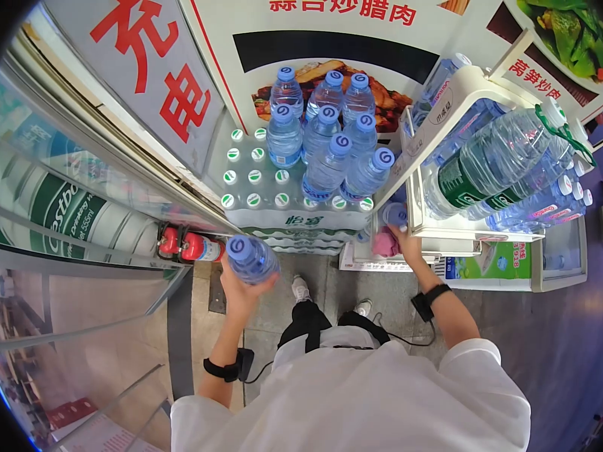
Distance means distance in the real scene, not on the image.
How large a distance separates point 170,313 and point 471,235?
69.62 inches

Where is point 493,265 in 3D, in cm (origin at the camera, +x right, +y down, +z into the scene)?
(80.3, 16.7, 71.5)

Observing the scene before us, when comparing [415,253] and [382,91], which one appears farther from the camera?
[415,253]

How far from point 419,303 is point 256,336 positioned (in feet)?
3.93

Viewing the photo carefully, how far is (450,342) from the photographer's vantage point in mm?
336

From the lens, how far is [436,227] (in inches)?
15.79

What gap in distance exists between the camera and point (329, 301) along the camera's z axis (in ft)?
4.60

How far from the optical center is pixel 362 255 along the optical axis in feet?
3.26

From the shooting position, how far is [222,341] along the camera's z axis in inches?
13.96

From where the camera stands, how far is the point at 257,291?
366 millimetres

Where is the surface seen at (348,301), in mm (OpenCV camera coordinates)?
(292, 478, 1394)

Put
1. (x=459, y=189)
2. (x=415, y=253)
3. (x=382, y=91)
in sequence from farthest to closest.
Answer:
1. (x=415, y=253)
2. (x=382, y=91)
3. (x=459, y=189)

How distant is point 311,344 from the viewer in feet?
1.43

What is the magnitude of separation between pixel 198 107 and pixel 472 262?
1.22 meters

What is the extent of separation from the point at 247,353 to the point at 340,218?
372 mm

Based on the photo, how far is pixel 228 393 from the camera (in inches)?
13.07

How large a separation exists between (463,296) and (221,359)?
5.708 ft

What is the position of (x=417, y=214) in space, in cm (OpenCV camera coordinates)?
(22.4, -2.3, 41.1)

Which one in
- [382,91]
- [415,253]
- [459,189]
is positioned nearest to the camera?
[459,189]

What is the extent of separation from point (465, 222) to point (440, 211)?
0.222 feet

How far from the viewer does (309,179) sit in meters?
0.44
